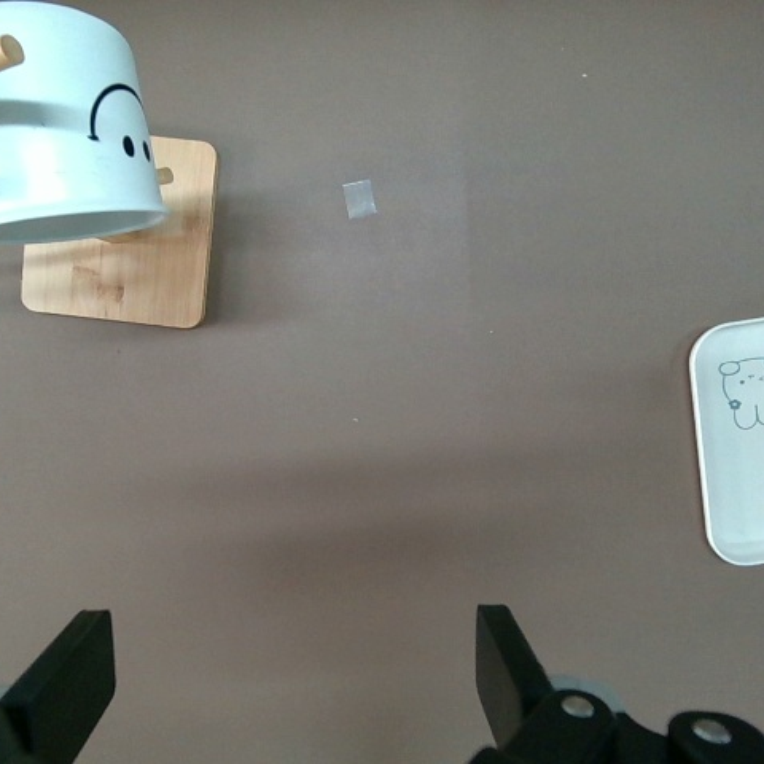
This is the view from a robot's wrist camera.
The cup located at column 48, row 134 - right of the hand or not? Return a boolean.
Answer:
false
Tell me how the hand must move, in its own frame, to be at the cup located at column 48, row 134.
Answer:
11.0 cm to the left, 16.0 cm up, 10.5 cm forward
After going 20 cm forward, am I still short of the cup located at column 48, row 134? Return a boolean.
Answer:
false
